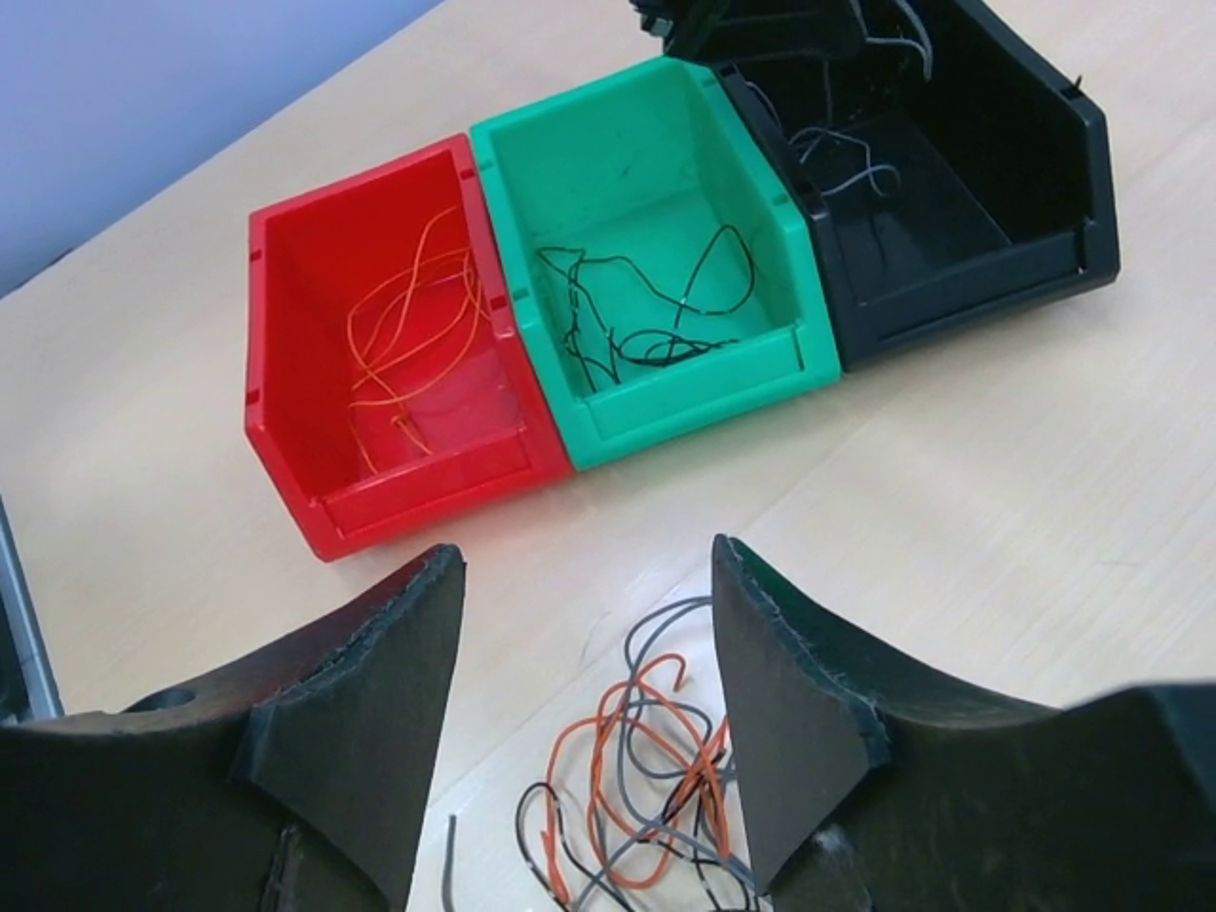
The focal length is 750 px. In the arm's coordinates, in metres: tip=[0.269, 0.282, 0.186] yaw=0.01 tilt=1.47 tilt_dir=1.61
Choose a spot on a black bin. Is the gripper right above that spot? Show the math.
Black bin: pixel (977, 217)
Where the gripper would land: (690, 736)
Error right in the picture ≈ 0.158 m
Error up in the picture ≈ 0.238 m
Picture right, in the arm's axes = (cos(yaw), sin(yaw)) = (cos(0.01), sin(0.01)) = (1.000, 0.010)
Picture up, in the arm's axes = (-sin(yaw), cos(yaw)) = (-0.010, 1.000)
Move = error right * picture right + error up * picture up = 0.158 * (1.000, 0.010) + 0.238 * (-0.010, 1.000) = (0.156, 0.240) m
New position = tip + move = (0.269, 0.282) + (0.156, 0.240) = (0.425, 0.522) m
Length of the move = sqrt(0.156^2 + 0.240^2) = 0.286 m
Lined up (within 0.02 m)? 0.286 >= 0.02, so no
